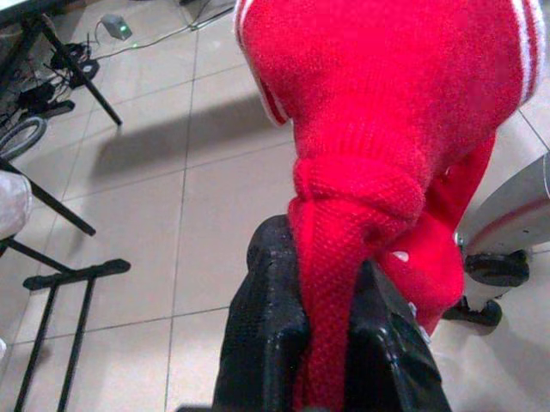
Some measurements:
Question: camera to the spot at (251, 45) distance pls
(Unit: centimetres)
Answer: 9.5 centimetres

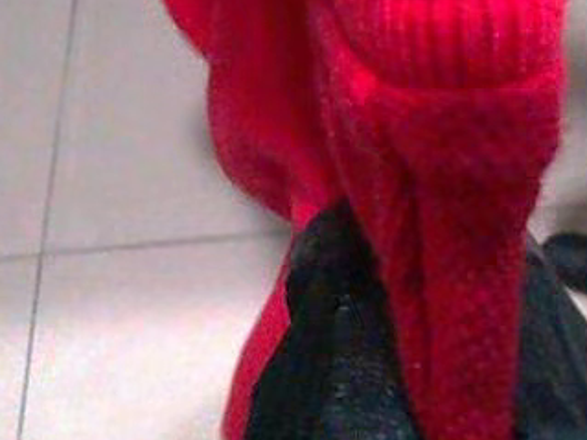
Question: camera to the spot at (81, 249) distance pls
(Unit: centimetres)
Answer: 95.6 centimetres

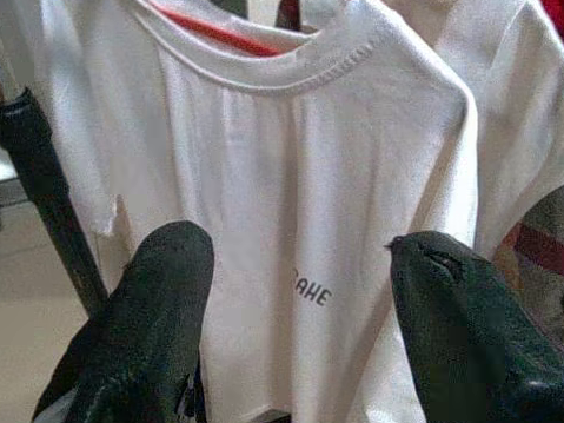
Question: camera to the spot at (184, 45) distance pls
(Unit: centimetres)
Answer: 29.2 centimetres

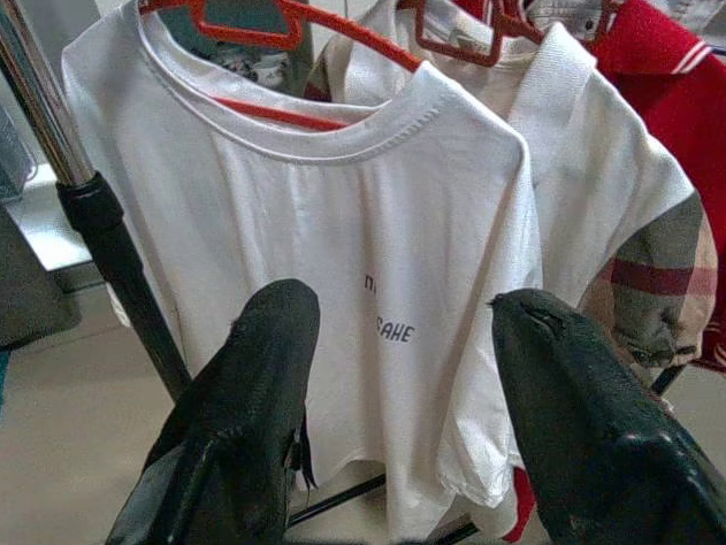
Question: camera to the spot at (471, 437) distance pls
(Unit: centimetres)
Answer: 35.8 centimetres

